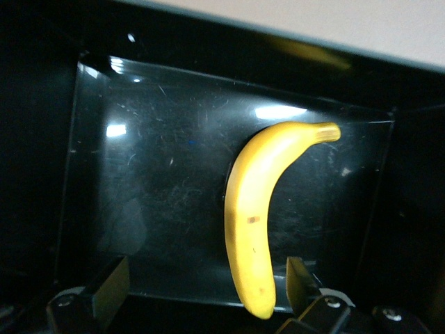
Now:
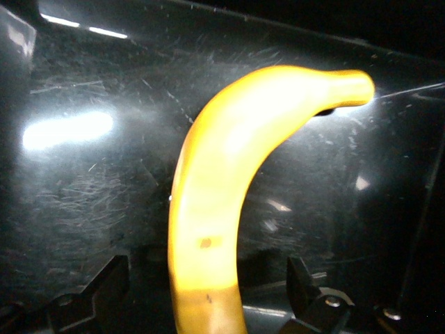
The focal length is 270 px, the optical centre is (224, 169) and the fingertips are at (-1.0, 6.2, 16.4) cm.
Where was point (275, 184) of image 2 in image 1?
[285, 186]
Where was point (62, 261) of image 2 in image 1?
[157, 237]
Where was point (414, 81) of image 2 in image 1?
[366, 121]
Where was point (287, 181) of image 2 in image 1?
[292, 184]
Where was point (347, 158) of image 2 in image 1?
[327, 169]
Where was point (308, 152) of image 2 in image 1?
[304, 166]
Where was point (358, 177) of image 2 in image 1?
[334, 180]
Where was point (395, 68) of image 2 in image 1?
[355, 115]
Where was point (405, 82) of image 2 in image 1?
[361, 122]
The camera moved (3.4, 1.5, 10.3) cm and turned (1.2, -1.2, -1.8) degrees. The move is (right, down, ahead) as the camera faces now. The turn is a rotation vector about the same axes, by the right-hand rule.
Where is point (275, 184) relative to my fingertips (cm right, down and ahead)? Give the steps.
In image 1: (285, 186)
Lens distortion: small
Corrected for the turn = (285, 186) rotated by (-1.2, 1.2, 1.8) degrees = (290, 194)
Disparity in x = 290 - 275 = 15 px
Pixels from centre = 290 - 224 = 66 px
Depth = (focal length × move right - pixels from centre × move ahead) / disparity = (270 × 3.4 - 66 × 10.3) / 15 = (918 - 679.8) / 15 = 238.2 / 15 = 15.9 cm
Right of the camera = (x - centre x) × depth / focal length = (275 - 224) × 15.9 / 270 = 3.0 cm
Down from the camera = (y - centre y) × depth / focal length = (184 - 169) × 15.9 / 270 = 0.9 cm
Offset = (right, down, depth) - fingertips = (3.0, 0.9, 15.9) - (-1.0, 6.2, 16.4) = (4.0, -5.3, -0.5) cm
Between the fingers? no
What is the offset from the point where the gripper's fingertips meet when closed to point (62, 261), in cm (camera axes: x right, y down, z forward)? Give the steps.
In image 1: (157, 237)
Lens distortion: small
Corrected for the turn = (157, 237) rotated by (-1.2, 1.2, 1.8) degrees = (160, 241)
Disparity in x = 160 - 62 = 98 px
Pixels from centre = 160 - 224 = -64 px
Depth = (focal length × move right - pixels from centre × move ahead) / disparity = (270 × 3.4 - (-64) × 10.3) / 98 = (918 - (-659.2)) / 98 = 1577.2 / 98 = 16.1 cm
Right of the camera = (x - centre x) × depth / focal length = (62 - 224) × 16.1 / 270 = -9.7 cm
Down from the camera = (y - centre y) × depth / focal length = (261 - 169) × 16.1 / 270 = 5.5 cm
Offset = (right, down, depth) - fingertips = (-9.7, 5.5, 16.1) - (-1.0, 6.2, 16.4) = (-8.7, -0.7, -0.3) cm
Between the fingers? no
